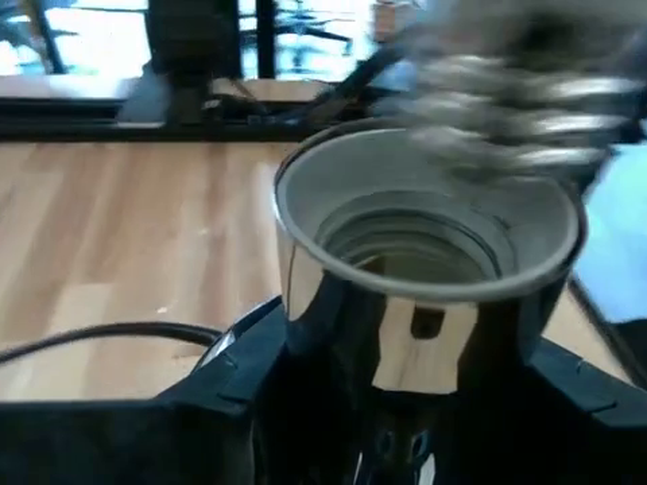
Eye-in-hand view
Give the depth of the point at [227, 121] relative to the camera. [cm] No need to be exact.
About 54 cm.
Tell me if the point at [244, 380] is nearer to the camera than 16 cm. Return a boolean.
true
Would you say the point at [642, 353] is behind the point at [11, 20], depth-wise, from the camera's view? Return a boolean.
false
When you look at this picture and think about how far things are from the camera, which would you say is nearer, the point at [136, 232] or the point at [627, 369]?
The point at [627, 369] is closest.
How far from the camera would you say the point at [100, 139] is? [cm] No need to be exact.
Its depth is about 53 cm.
